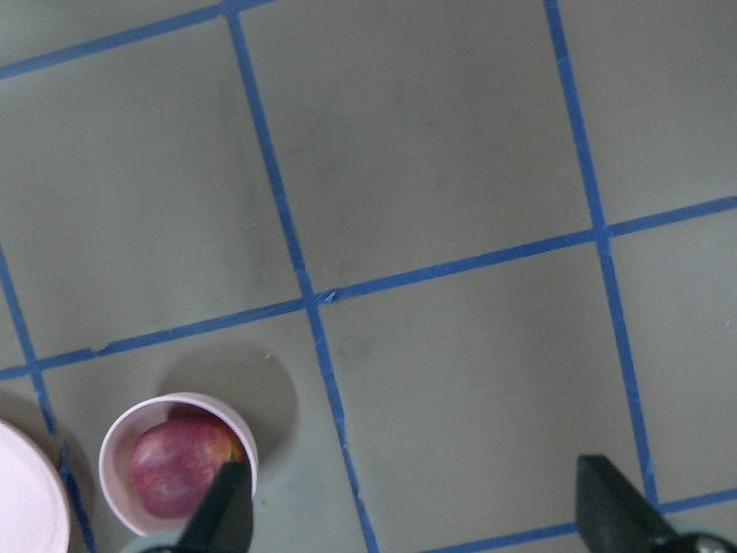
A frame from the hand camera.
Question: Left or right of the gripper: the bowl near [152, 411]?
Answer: Left, I think.

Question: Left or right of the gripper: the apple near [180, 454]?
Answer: Left, I think.

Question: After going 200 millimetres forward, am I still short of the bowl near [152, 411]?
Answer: yes

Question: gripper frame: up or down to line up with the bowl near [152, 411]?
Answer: Shift down.

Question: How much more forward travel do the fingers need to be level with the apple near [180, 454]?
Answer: 21.4 centimetres along the approach axis.

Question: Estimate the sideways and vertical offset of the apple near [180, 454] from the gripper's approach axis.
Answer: Go 15.1 centimetres left and 9.2 centimetres down.

